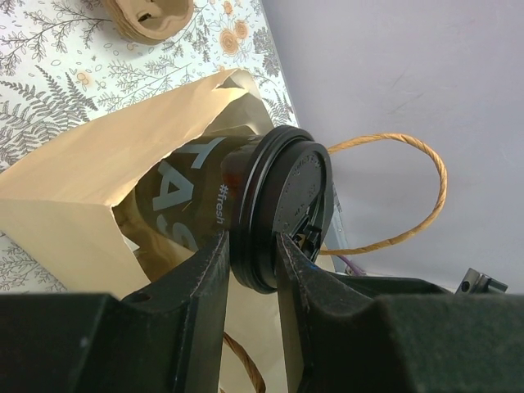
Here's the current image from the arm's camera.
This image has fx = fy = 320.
The forward offset of the takeout coffee at pixel (214,191) from the gripper's fingertips along the gripper's pointing direction is 22 mm.
The lateral correction needed for the takeout coffee at pixel (214,191) is to the left.
